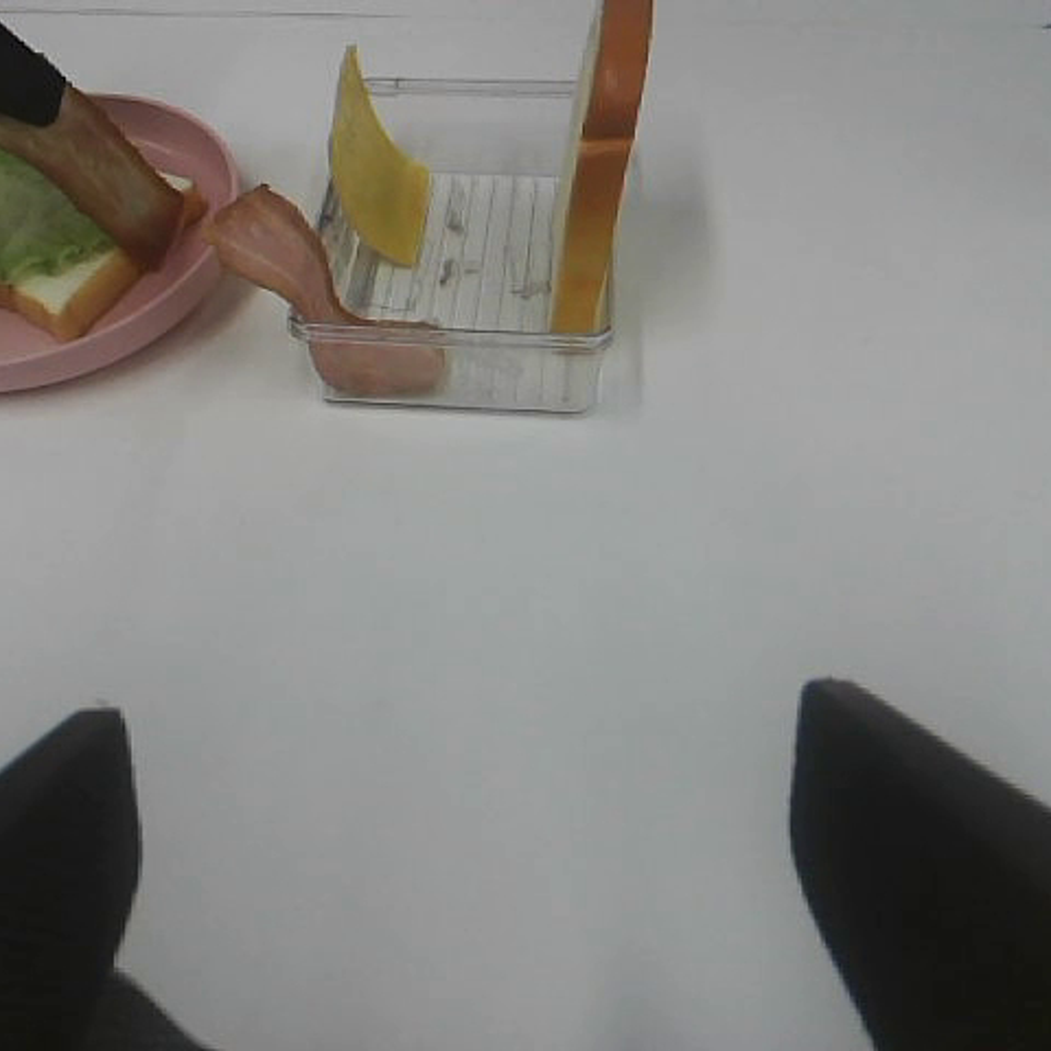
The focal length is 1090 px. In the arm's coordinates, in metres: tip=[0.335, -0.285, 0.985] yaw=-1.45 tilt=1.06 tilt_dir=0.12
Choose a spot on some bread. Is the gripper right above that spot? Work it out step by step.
Bread: pixel (618, 42)
Where the gripper would land: below the picture
Gap right in the picture ≈ 0.067 m
Gap up in the picture ≈ 0.326 m
Picture right, in the arm's axes = (cos(yaw), sin(yaw)) = (cos(-1.45), sin(-1.45)) = (0.121, -0.993)
Picture up, in the arm's axes = (-sin(yaw), cos(yaw)) = (0.993, 0.121)
Move = gap right × picture right + gap up × picture up = 0.067 × (0.121, -0.993) + 0.326 × (0.993, 0.121) = (0.332, -0.027) m
New position = tip + move = (0.335, -0.285) + (0.332, -0.027) = (0.667, -0.312) m
Distance to move = √(0.332² + (-0.027)²) = 0.333 m
Lined up (within 0.02 m)? 0.333 ≥ 0.02, so no
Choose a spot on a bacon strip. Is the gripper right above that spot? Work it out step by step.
Bacon strip: pixel (79, 152)
Where the gripper would land: below the picture
Gap right in the picture ≈ -0.152 m
Gap up in the picture ≈ 0.361 m
Picture right, in the arm's axes = (cos(yaw), sin(yaw)) = (cos(-1.45), sin(-1.45)) = (0.121, -0.993)
Picture up, in the arm's axes = (-sin(yaw), cos(yaw)) = (0.993, 0.121)
Move = gap right × picture right + gap up × picture up = -0.152 × (0.121, -0.993) + 0.361 × (0.993, 0.121) = (0.340, 0.195) m
New position = tip + move = (0.335, -0.285) + (0.340, 0.195) = (0.675, -0.090) m
Distance to move = √(0.340² + 0.195²) = 0.392 m
Lined up (within 0.02 m)? 0.392 ≥ 0.02, so no
